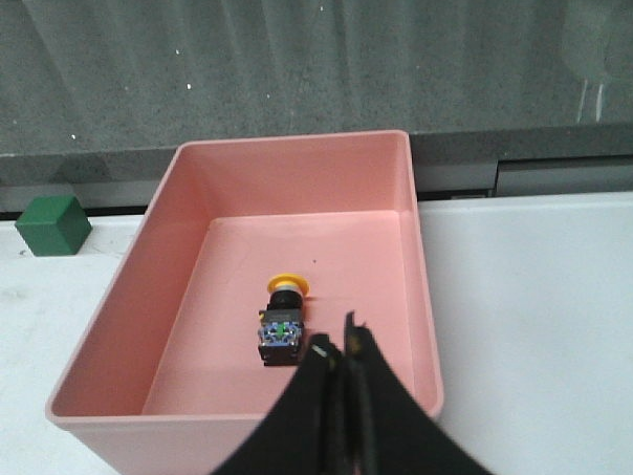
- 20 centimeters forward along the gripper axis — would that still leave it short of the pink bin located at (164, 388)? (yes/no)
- Yes
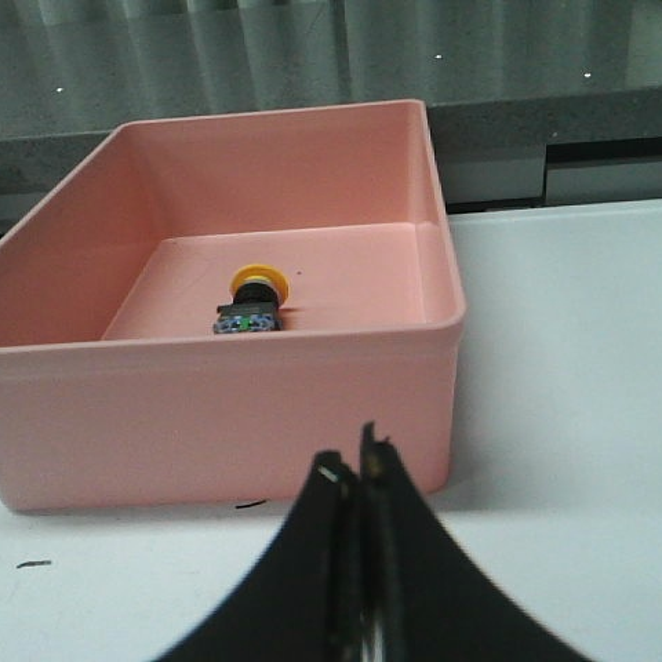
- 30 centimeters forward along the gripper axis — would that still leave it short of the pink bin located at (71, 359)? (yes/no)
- No
